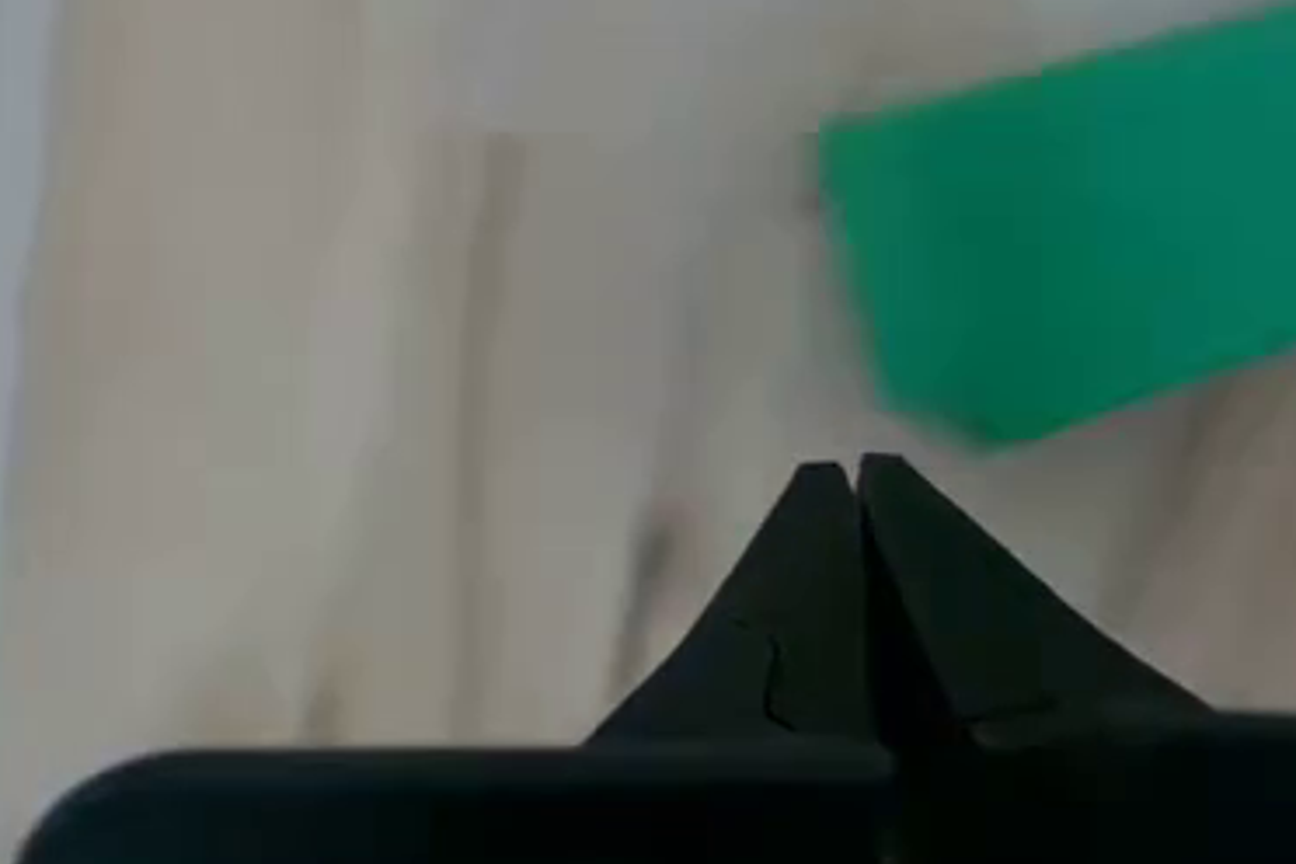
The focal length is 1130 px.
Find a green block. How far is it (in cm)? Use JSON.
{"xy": [1120, 221], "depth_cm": 10.2}
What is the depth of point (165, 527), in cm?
12.7
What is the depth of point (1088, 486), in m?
0.111
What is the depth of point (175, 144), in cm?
11.6
